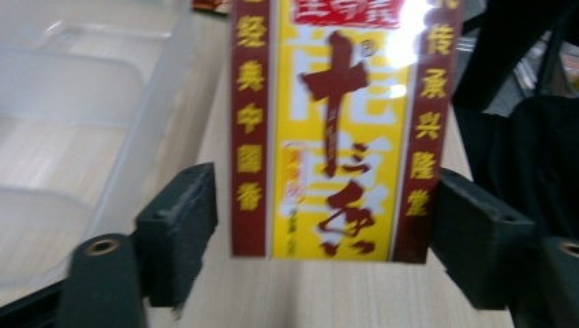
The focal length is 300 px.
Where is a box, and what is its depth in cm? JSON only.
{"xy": [342, 129], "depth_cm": 8.0}
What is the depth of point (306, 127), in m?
0.081
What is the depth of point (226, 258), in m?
0.176
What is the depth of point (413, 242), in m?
0.085
